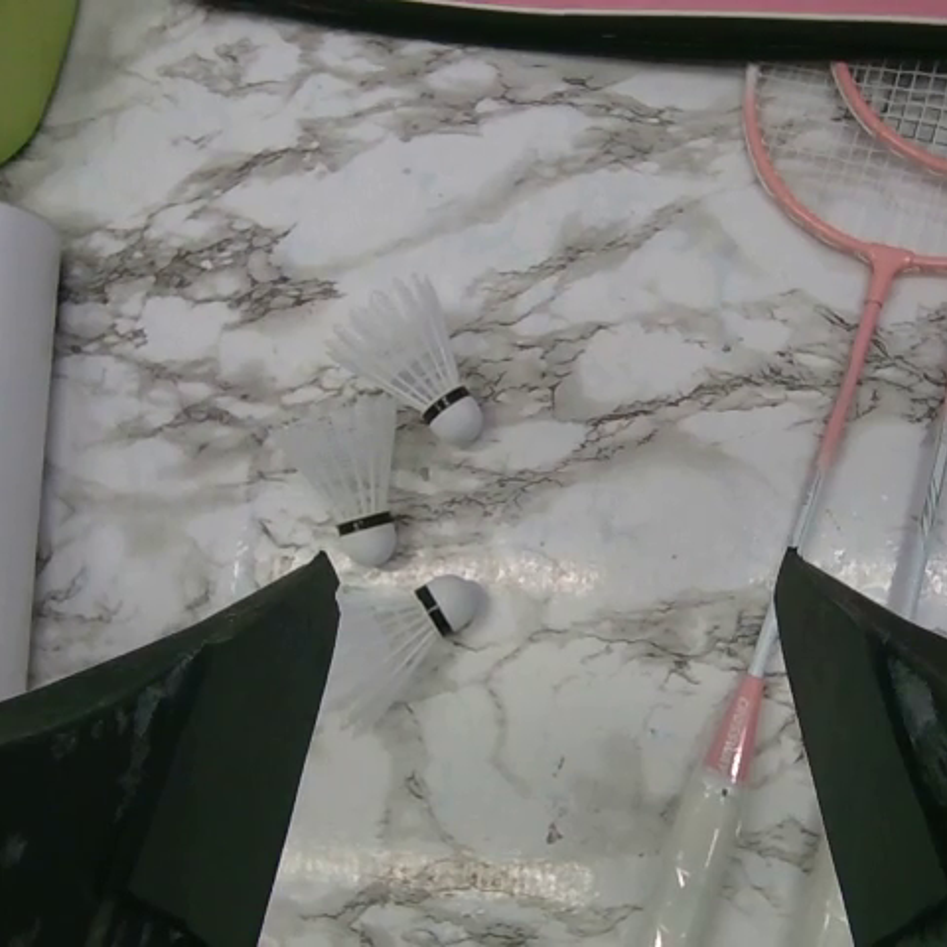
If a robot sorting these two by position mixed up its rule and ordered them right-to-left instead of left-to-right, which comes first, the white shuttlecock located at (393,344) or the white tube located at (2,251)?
the white shuttlecock
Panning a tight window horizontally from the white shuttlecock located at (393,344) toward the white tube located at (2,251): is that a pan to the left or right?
left
